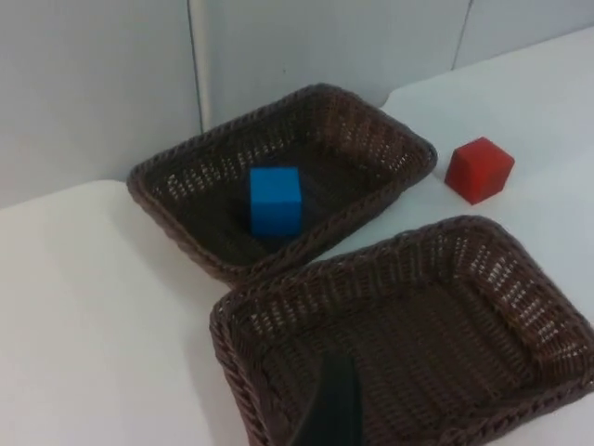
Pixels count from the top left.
Measure the straight-line distance from the spot at pixel x=122, y=108 to the blue cube near x=276, y=201. No need to be exact.
approximately 206 millimetres
the depth at the spot at pixel x=56, y=428? No need to be exact.
approximately 460 millimetres
The spot at pixel x=355, y=163 closer than the spot at pixel x=73, y=44?
no
Estimate depth: the blue cube near x=276, y=201. No need to be exact.
approximately 549 millimetres
What's the range from the camera to the spot at pixel x=348, y=85? No need to be exact.
approximately 759 millimetres
